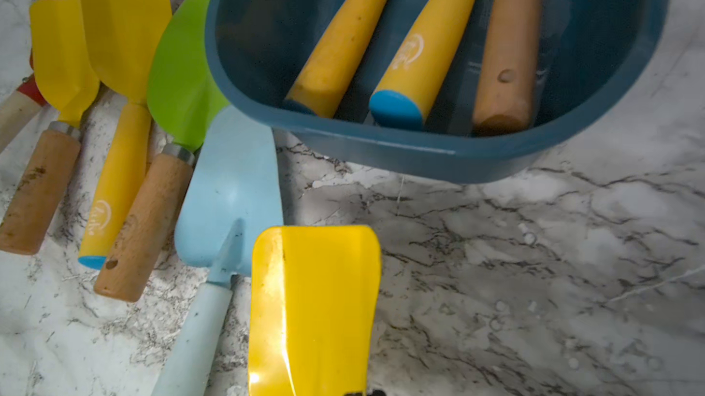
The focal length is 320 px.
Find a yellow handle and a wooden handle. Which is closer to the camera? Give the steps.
Yellow handle: at (125, 163), depth: about 20.3 cm
Wooden handle: at (502, 113), depth: about 13.0 cm
Comparison: 13.0 < 20.3
Closer: wooden handle
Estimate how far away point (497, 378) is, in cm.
14.5
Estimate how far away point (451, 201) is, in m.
0.165
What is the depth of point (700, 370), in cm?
12.7
